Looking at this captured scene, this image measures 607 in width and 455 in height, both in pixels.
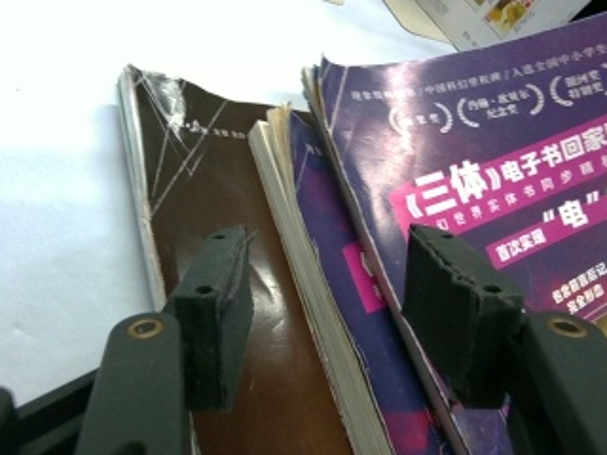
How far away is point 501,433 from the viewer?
10.5 centimetres

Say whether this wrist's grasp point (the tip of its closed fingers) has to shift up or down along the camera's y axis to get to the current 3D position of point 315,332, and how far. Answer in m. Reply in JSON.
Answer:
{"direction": "down", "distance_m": 0.026}

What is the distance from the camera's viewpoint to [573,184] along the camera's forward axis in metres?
0.173

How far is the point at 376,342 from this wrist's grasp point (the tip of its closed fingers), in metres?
0.034

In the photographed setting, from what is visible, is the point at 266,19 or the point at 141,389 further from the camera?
the point at 266,19

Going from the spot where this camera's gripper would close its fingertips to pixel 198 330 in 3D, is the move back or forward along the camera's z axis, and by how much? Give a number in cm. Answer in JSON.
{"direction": "back", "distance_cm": 4.3}

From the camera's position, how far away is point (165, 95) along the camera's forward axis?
0.476 ft

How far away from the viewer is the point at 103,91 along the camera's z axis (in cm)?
15.0

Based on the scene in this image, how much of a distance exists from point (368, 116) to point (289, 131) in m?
0.034

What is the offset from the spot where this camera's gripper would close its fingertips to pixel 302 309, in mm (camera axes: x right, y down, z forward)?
(-8, 19, 20)

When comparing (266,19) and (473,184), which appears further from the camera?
(266,19)

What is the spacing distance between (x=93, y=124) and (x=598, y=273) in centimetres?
20.0

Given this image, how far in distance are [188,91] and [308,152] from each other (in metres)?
0.050

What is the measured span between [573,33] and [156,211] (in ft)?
0.648

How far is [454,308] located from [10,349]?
10.1cm

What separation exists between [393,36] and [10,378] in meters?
0.308

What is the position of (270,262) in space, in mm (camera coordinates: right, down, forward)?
(-11, 12, 138)

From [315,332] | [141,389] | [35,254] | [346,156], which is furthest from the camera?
[346,156]

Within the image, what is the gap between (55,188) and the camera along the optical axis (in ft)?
0.401

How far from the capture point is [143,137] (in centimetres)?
12.9

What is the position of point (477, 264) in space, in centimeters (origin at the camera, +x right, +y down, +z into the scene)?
(3.4, 0.7, 8.1)

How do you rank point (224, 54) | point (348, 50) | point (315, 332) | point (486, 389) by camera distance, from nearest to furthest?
point (486, 389), point (315, 332), point (224, 54), point (348, 50)

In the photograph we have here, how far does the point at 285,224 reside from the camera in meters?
0.144

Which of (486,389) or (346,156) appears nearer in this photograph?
(486,389)

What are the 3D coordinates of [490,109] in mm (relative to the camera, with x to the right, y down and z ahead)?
(79, -50, 176)

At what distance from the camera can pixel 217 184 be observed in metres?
0.143

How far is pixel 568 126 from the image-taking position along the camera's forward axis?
0.587ft
